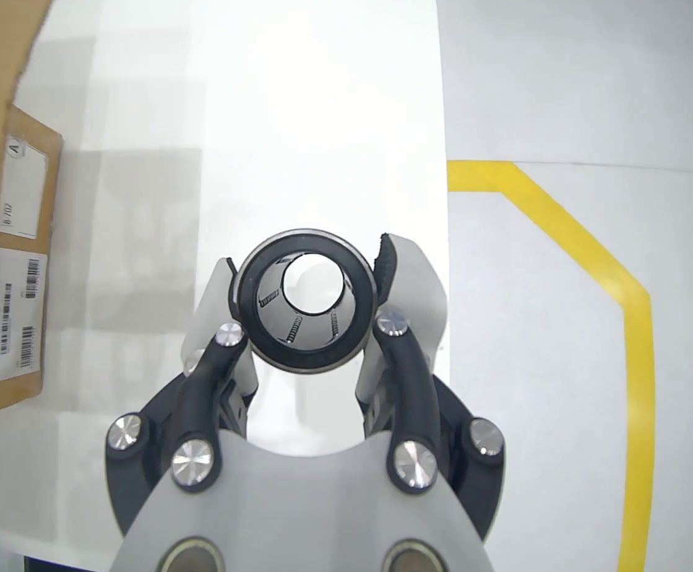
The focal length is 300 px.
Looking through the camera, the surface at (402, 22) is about 0.24 m away.
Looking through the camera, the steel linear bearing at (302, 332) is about 0.11 m away.
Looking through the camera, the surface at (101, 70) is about 0.23 m away.
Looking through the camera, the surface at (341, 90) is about 0.24 m away.
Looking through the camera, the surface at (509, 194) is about 0.85 m away.
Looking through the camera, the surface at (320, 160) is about 0.24 m away.
